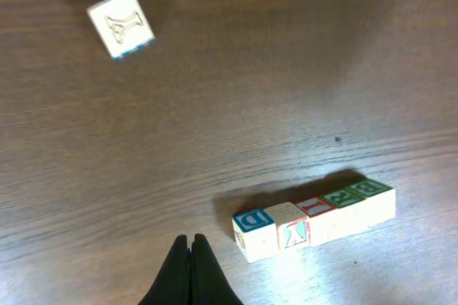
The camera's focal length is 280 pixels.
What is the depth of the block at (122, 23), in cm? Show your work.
True size ≈ 3.0 cm
Edges: (100, 35), (143, 13)
Size in the image = √((143 − 100)² + (35 − 13)²) = 48 px
Distance = focal length × true size / size in the image = 280 × 3.0 / 48 = 17.5 cm
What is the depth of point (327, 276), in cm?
30.7
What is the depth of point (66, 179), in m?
0.22
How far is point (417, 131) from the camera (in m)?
0.28
